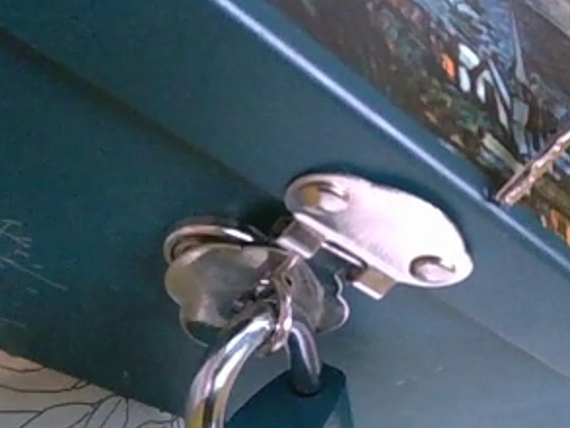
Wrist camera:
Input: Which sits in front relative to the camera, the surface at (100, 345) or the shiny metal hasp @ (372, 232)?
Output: the shiny metal hasp @ (372, 232)
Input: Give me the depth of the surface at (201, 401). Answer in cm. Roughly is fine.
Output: 8 cm
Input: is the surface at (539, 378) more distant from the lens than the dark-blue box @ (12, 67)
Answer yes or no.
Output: yes
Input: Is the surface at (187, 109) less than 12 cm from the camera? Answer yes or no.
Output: yes
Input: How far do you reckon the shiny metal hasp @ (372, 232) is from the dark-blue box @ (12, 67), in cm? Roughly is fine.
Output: 4 cm
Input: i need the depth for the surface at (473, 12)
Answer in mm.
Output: 88 mm
